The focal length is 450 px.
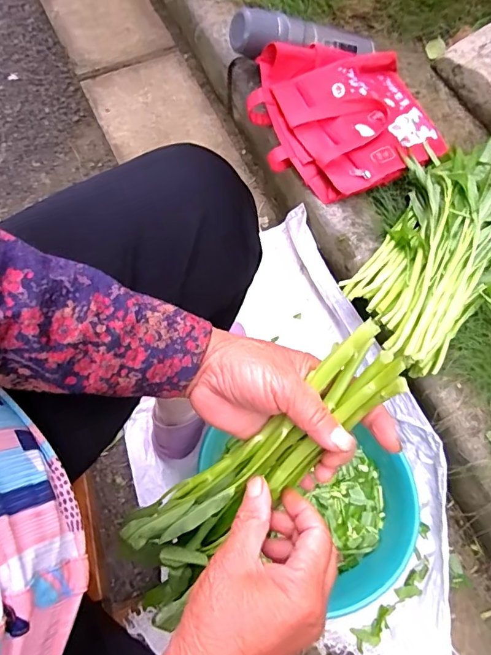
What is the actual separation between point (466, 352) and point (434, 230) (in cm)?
18.3

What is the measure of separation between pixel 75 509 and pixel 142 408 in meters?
0.459

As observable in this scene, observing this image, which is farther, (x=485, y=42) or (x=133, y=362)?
(x=485, y=42)

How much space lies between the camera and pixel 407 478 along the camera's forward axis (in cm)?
68.3

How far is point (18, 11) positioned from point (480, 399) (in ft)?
4.196

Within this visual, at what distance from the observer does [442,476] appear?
0.656m

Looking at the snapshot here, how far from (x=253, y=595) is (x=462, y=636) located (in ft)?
2.046

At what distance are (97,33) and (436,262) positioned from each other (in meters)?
0.938

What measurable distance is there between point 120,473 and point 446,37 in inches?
42.79

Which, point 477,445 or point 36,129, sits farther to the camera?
point 36,129

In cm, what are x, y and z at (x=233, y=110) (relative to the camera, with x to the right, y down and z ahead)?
(-2.4, -44.2, 92.1)

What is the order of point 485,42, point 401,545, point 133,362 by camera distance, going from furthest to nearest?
point 485,42 > point 401,545 > point 133,362

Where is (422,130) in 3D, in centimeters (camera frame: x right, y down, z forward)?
(30.9, -34.4, 78.8)

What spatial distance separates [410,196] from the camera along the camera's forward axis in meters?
0.737

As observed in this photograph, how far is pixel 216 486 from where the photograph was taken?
0.329m

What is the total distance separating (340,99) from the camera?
77.6 centimetres

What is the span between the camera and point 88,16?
3.494ft

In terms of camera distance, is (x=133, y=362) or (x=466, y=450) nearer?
(x=133, y=362)

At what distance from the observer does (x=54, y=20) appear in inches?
42.24

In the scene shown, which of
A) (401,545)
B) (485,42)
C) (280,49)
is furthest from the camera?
(485,42)

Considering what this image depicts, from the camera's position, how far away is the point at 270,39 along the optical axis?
2.463 feet

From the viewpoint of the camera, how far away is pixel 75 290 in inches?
10.85

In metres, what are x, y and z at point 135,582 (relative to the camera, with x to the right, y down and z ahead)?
(-0.164, 0.381, 0.674)
